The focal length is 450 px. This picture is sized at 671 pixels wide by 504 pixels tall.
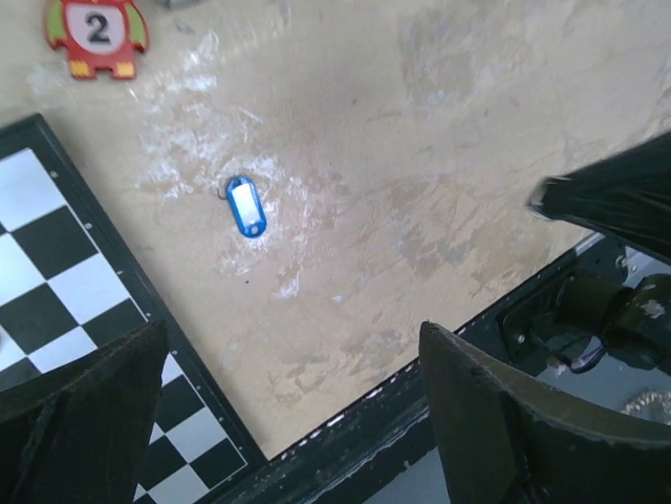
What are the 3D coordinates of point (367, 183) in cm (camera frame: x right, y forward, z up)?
(2.6, 38.2, 5.8)

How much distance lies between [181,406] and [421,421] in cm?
25.7

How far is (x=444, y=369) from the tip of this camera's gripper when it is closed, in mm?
50

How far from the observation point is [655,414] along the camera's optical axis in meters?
0.70

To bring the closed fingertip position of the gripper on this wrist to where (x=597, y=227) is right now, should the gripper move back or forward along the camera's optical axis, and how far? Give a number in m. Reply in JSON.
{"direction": "forward", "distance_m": 0.071}

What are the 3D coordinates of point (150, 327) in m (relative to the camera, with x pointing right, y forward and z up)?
(-0.055, 0.132, -0.022)

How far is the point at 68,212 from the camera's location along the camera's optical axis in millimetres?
267

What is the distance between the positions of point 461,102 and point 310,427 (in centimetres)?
32.7

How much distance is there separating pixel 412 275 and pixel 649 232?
0.23m

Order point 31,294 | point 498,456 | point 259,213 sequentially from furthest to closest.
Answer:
point 259,213 → point 31,294 → point 498,456

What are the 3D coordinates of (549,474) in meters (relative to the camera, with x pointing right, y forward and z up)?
(0.033, 0.070, -0.034)

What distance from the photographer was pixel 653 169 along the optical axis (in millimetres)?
195

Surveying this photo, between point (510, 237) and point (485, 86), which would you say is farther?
point (510, 237)

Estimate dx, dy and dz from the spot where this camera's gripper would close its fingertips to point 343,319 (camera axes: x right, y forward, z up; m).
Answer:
(0.021, 0.258, -0.035)

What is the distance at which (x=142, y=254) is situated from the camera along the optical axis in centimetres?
31.2

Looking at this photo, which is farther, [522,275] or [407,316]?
[522,275]

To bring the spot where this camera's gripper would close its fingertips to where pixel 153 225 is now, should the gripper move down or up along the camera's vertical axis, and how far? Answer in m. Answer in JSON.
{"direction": "up", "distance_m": 0.044}

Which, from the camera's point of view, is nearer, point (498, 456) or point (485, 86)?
point (498, 456)

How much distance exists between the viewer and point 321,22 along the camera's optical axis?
331 mm

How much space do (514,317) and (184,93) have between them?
39.5cm

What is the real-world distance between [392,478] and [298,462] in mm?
118

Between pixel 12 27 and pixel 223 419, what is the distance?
11.67 inches

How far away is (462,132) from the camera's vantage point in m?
0.42

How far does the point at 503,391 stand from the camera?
0.09 metres

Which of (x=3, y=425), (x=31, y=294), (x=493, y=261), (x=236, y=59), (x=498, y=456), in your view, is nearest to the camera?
(x=3, y=425)

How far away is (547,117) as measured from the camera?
46.0 cm

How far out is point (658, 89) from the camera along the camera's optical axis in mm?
531
